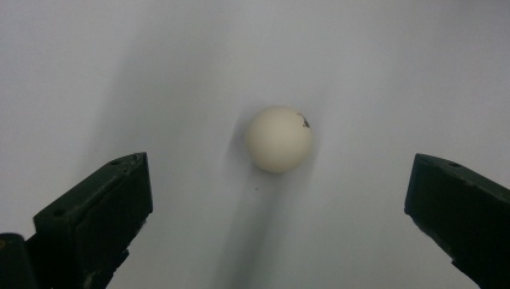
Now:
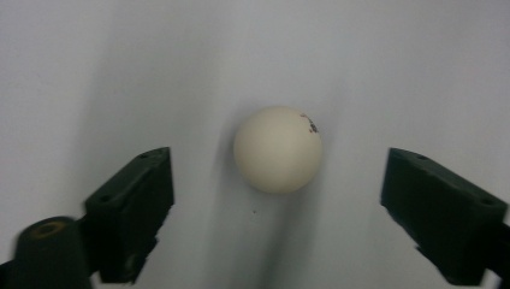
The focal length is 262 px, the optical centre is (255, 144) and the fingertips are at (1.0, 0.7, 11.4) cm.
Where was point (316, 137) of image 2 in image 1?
[308, 132]
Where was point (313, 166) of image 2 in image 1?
[303, 156]
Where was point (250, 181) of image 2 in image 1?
[255, 162]
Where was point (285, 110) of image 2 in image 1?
[284, 109]
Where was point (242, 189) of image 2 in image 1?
[248, 172]
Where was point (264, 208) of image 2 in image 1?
[265, 186]
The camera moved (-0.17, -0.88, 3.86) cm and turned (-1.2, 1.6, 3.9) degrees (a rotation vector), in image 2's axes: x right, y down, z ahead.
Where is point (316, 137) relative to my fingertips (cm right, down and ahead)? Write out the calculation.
Same point in image 1: (308, 132)
Lens distortion: small
With the camera's turn undone = (308, 132) rotated by (1.2, -1.6, -3.9) degrees = (299, 123)
Parallax in x = 299 - 316 = -17 px
Pixels from centre = 299 - 255 = 44 px
Depth = (focal length * move right - pixels from centre * move ahead) / parallax = (262 * (-0.17) - 44 * 3.86) / (-17) = (-44.54 - 169.84) / (-17) = -214.38 / (-17) = 12.6 cm
Right of the camera = (x - centre x) * depth / focal length = (316 - 255) * 12.6 / 262 = 2.9 cm
Down from the camera = (y - centre y) * depth / focal length = (137 - 144) * 12.6 / 262 = -0.3 cm
From the fingertips = (right, down, depth) - fingertips = (2.9, -0.3, 12.6) - (1.0, 0.7, 11.4) = (1.9, -1.0, 1.2) cm
Between the fingers? no
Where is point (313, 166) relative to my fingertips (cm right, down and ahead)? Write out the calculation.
Same point in image 1: (303, 156)
Lens distortion: small
With the camera's turn undone = (303, 156) rotated by (1.2, -1.6, -3.9) degrees = (296, 147)
Parallax in y = 147 - 166 = -19 px
Pixels from centre = 147 - 144 = 3 px
Depth = (focal length * move down - pixels from centre * move ahead) / parallax = (262 * (-0.88) - 3 * 3.86) / (-19) = (-230.56 - 11.58) / (-19) = -242.14 / (-19) = 12.7 cm
Right of the camera = (x - centre x) * depth / focal length = (313 - 255) * 12.7 / 262 = 2.8 cm
Down from the camera = (y - centre y) * depth / focal length = (166 - 144) * 12.7 / 262 = 1.1 cm
From the fingertips = (right, down, depth) - fingertips = (2.8, 1.1, 12.7) - (1.0, 0.7, 11.4) = (1.8, 0.4, 1.3) cm
Between the fingers? maybe
